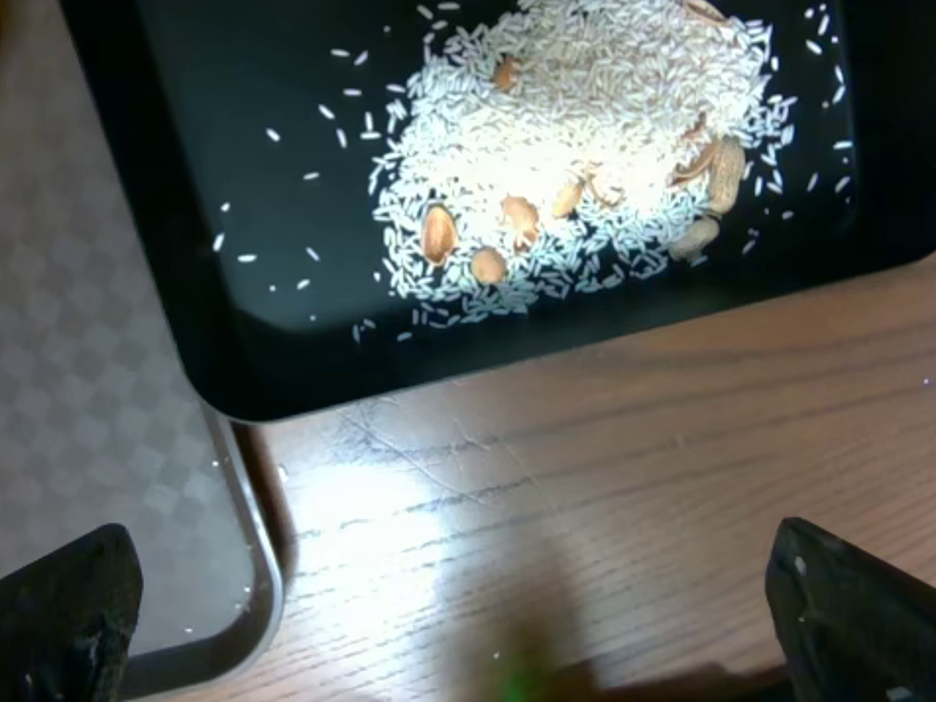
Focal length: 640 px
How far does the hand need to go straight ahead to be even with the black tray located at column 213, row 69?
180 mm
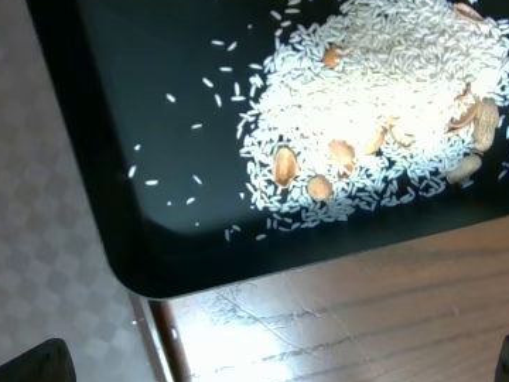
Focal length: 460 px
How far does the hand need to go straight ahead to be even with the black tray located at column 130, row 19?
188 mm
